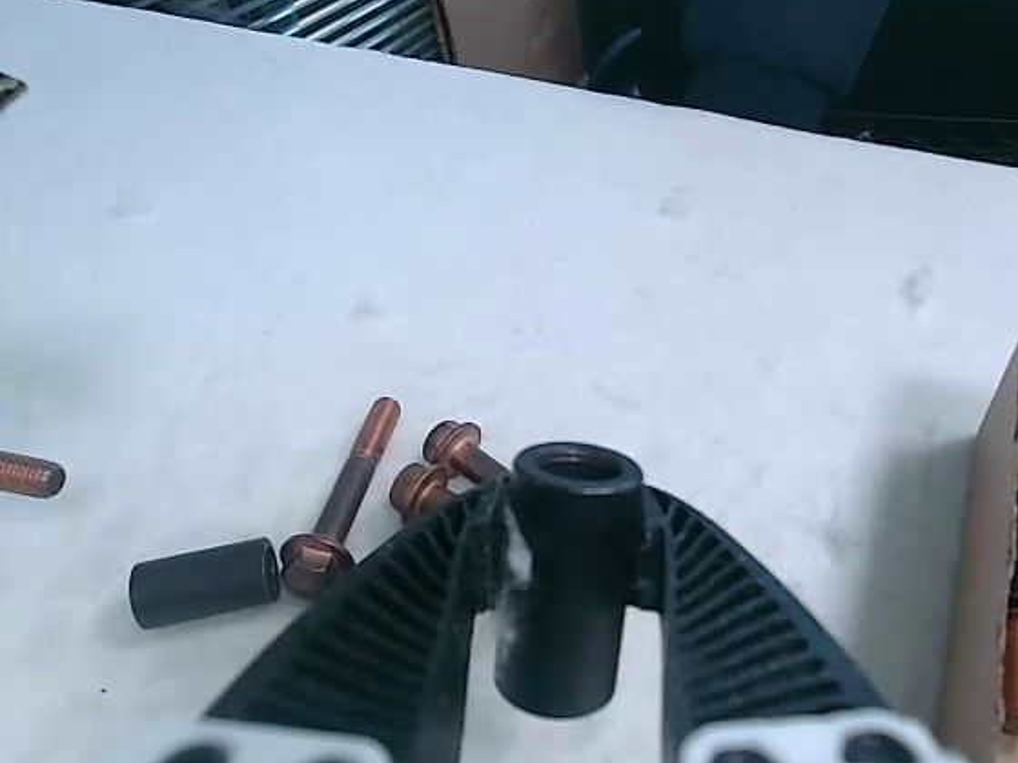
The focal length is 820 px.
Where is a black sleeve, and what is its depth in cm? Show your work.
Position in the image: (567, 570)
Opposite edges: (564, 719), (582, 444)
Apparent size = sqrt((582 - 564)^2 + (719 - 444)^2) = 276 px
Physical size: about 4.4 cm
Distance from the camera = focal length * physical size / apparent size = 820 * 4.4 / 276 = 13.1 cm
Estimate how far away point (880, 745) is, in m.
0.077
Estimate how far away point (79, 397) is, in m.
0.282
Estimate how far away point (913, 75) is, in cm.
65.3
